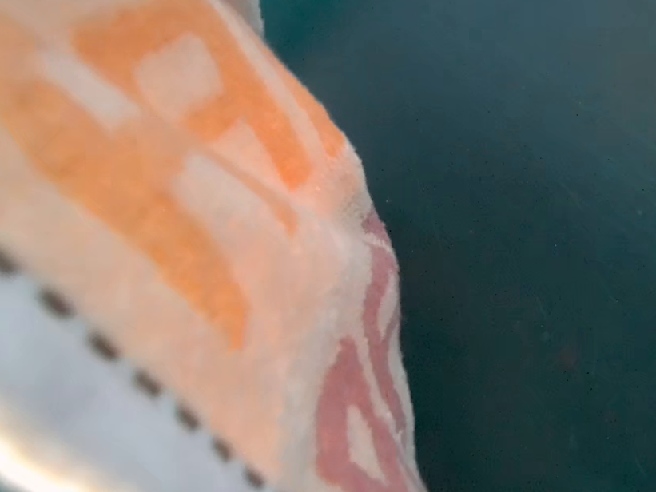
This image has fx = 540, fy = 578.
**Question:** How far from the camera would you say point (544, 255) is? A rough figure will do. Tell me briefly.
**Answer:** Point (544, 255) sits 17 centimetres from the camera.

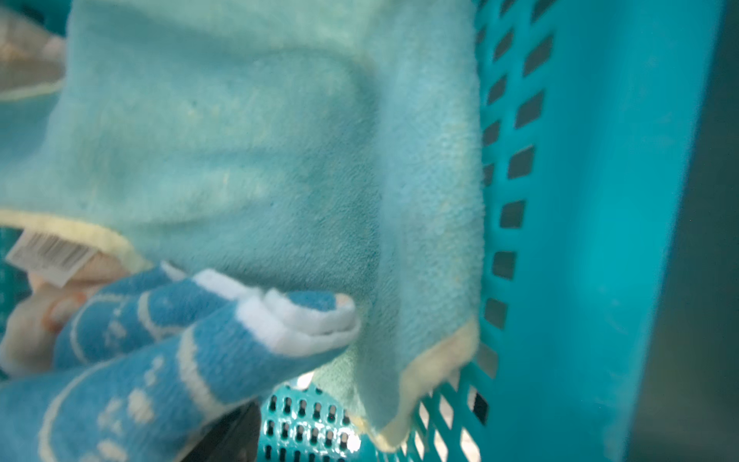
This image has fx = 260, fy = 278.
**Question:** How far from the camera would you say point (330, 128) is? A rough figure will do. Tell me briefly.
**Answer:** Point (330, 128) sits 11 centimetres from the camera.

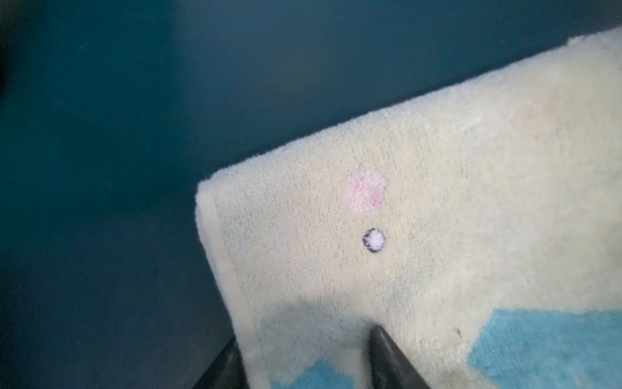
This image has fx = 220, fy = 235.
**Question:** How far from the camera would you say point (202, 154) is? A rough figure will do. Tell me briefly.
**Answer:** Point (202, 154) sits 11 centimetres from the camera.

